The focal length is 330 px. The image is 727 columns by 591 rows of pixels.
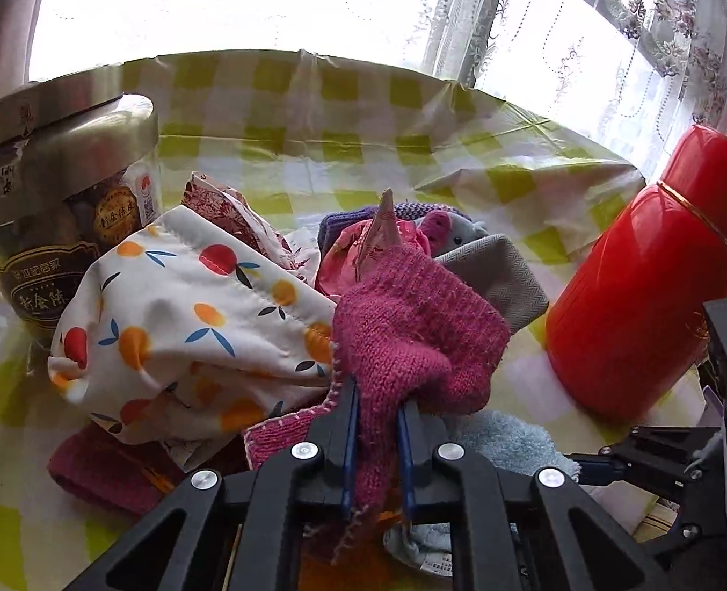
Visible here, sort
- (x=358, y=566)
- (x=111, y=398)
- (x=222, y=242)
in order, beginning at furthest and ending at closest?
(x=222, y=242), (x=358, y=566), (x=111, y=398)

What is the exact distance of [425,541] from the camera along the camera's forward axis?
0.112 meters

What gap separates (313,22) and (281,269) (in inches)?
18.90

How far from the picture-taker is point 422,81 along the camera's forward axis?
46.3 cm

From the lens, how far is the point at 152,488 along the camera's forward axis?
104 millimetres

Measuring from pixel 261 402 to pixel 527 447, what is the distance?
13.2 centimetres

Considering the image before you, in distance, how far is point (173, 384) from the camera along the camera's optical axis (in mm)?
117

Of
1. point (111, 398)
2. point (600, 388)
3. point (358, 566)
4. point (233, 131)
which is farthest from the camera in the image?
point (233, 131)

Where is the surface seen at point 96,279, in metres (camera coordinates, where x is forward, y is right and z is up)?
(0.104, -0.111, 0.007)

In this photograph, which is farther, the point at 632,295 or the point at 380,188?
the point at 380,188

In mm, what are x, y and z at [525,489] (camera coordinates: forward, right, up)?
(64, 40, -48)

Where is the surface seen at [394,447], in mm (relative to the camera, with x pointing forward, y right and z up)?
(97, 10, -48)

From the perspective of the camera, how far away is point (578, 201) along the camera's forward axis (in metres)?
0.368

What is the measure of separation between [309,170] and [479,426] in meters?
0.359

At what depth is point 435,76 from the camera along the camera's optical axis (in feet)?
1.592

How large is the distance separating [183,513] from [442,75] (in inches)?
25.68

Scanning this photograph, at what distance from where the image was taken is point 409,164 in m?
0.455

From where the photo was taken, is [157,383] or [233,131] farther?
[233,131]

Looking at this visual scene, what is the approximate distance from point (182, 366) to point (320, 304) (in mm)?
74

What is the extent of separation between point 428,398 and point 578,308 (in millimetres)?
173

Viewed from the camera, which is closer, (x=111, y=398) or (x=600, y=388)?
(x=111, y=398)

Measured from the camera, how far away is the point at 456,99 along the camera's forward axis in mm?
483

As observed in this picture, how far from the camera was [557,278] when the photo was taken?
1.134 ft
